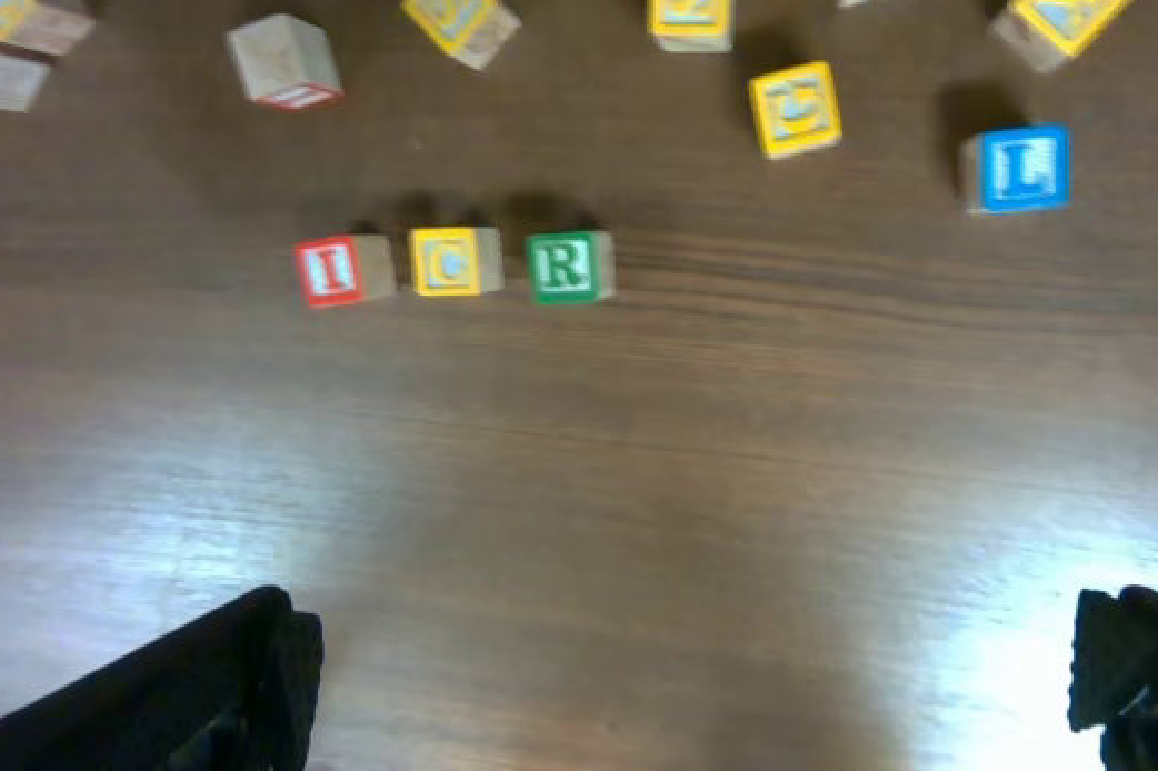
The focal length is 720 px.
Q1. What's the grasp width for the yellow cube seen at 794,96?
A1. 3.2 cm

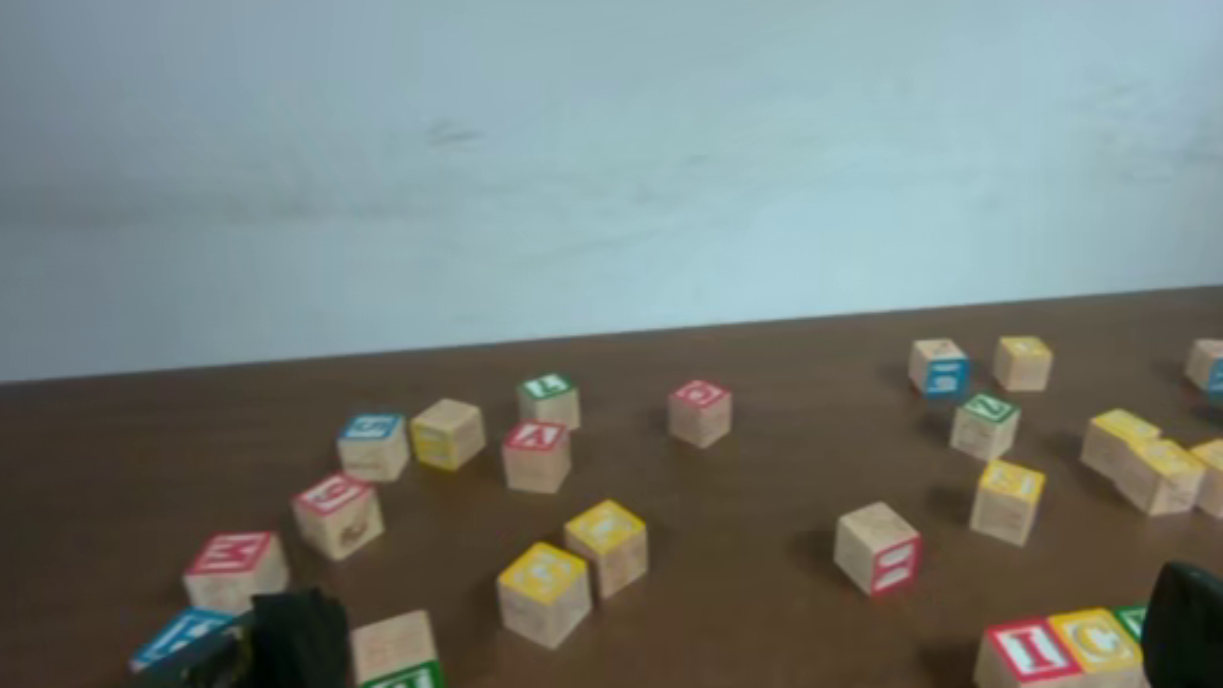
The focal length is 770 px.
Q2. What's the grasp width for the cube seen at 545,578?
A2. 4.4 cm

